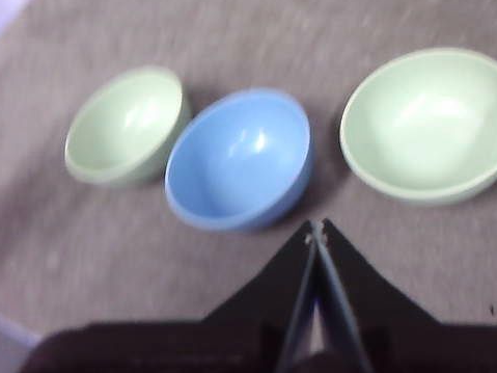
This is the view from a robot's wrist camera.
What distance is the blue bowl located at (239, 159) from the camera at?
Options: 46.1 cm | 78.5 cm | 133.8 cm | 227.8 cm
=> 46.1 cm
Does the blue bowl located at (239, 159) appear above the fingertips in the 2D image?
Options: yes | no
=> yes
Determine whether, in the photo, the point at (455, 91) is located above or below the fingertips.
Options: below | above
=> above
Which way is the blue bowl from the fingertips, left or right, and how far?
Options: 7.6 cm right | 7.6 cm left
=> 7.6 cm left
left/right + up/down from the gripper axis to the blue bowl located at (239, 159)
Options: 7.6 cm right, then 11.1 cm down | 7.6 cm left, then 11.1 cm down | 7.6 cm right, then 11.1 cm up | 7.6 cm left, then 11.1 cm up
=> 7.6 cm left, then 11.1 cm down
